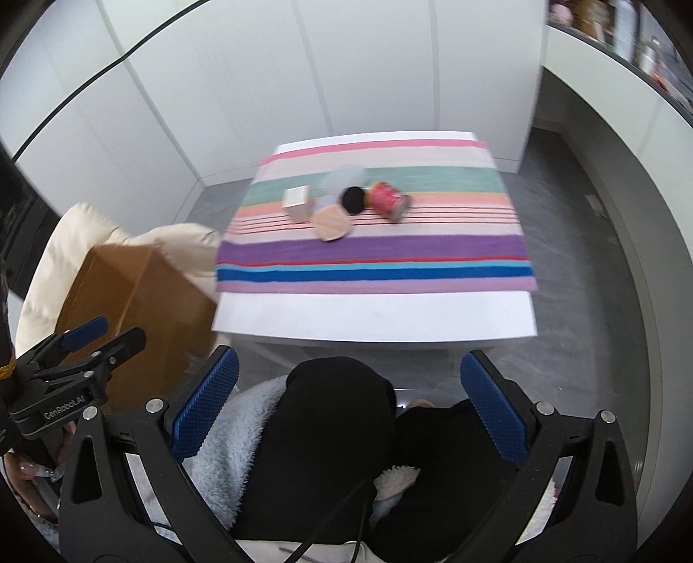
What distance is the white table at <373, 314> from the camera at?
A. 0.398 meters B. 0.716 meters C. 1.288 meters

A.

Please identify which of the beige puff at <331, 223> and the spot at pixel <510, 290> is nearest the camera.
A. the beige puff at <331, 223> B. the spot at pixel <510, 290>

B.

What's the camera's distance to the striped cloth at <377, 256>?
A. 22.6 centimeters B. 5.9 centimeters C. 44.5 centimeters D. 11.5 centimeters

C.

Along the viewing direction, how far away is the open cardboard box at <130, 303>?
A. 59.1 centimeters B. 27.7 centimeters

B.

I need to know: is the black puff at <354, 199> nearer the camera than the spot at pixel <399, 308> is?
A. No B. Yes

A.

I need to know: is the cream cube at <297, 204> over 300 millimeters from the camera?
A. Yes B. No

A.

